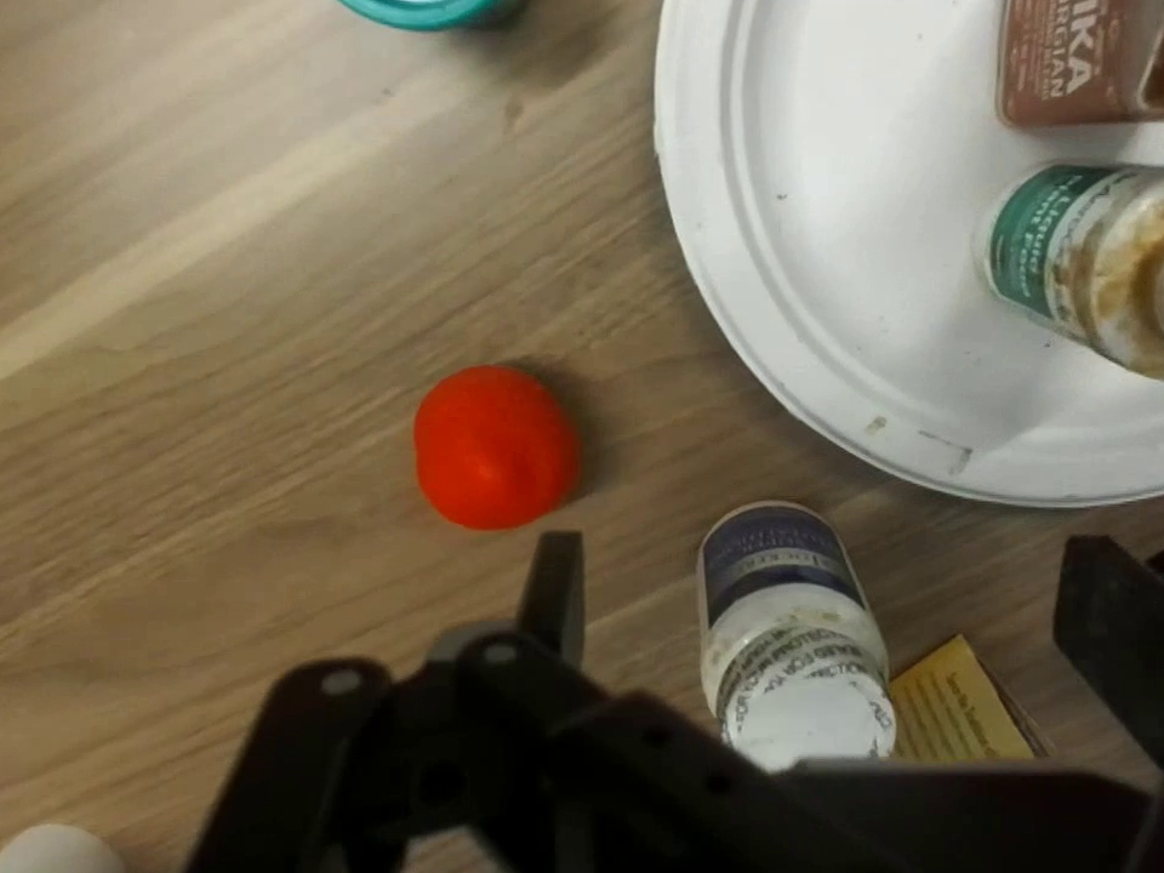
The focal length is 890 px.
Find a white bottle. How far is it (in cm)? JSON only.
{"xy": [794, 662], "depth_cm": 19.3}
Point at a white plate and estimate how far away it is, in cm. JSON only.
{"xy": [843, 155], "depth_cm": 23.7}
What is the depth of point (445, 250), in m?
0.25
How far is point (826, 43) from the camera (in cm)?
22.8
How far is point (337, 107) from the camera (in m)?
0.24
